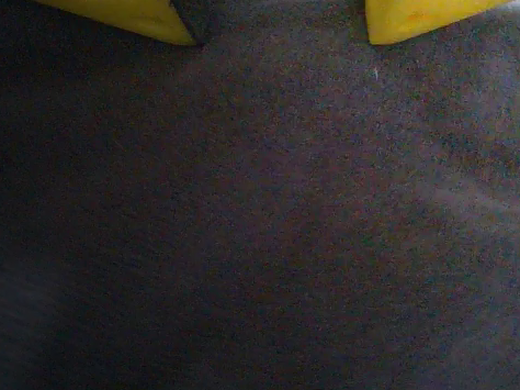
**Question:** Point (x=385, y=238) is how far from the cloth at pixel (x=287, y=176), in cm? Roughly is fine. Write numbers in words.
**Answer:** two centimetres

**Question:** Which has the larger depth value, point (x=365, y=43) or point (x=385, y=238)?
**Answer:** point (x=365, y=43)

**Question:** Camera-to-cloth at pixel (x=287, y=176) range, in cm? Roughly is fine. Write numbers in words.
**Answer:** eight centimetres

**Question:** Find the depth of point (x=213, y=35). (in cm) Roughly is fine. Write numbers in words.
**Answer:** nine centimetres

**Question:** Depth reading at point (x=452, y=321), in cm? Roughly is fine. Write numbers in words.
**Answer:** seven centimetres

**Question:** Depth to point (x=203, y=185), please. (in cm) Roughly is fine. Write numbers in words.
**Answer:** seven centimetres

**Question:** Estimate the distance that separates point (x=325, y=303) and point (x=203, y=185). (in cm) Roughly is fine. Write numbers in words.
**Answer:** three centimetres

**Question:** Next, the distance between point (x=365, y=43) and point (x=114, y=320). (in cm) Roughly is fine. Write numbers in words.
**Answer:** seven centimetres

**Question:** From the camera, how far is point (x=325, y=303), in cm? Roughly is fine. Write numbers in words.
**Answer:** seven centimetres

